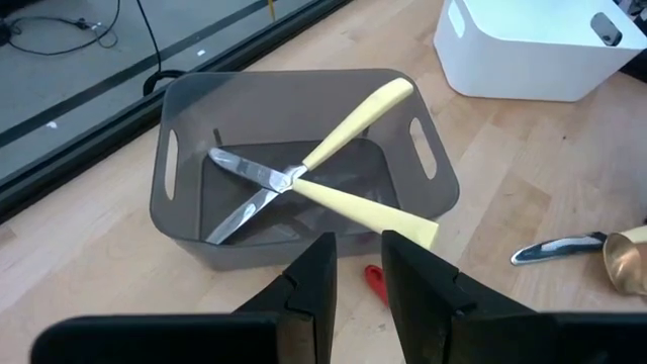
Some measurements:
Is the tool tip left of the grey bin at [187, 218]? Nope
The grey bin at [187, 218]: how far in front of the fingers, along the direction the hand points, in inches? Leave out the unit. 5.1
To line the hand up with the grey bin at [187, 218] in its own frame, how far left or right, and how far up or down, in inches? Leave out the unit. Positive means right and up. [-4.6, -2.1]
